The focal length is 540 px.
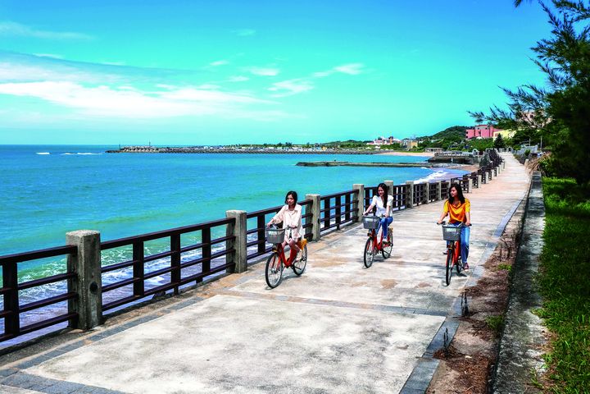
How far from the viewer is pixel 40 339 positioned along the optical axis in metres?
6.89

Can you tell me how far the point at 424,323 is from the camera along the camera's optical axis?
297 inches

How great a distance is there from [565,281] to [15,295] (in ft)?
24.6

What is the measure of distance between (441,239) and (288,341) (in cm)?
954

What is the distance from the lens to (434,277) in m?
10.5

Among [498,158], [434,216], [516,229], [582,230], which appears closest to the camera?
[582,230]

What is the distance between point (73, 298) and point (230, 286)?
122 inches

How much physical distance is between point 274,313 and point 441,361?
2714mm

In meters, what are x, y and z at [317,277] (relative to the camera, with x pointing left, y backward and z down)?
(-0.43, -10.46, 1.56)

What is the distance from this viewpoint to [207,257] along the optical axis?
10273 mm

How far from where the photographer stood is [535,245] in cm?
1066

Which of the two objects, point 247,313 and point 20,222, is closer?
point 247,313

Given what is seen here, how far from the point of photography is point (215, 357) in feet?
20.4

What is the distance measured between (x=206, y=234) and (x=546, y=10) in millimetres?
6594

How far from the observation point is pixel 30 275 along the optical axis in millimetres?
20125

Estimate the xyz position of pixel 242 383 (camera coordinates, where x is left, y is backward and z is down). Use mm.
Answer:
(526, -5480, 1885)

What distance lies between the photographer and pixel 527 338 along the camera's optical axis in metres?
5.66

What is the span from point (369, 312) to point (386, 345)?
4.83ft

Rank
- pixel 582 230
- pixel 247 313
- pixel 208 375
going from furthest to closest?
1. pixel 582 230
2. pixel 247 313
3. pixel 208 375

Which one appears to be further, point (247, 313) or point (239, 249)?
point (239, 249)

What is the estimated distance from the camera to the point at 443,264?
462 inches

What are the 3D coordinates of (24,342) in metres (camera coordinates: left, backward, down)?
(3.41, -6.84, 1.84)

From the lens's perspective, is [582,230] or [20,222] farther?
[20,222]
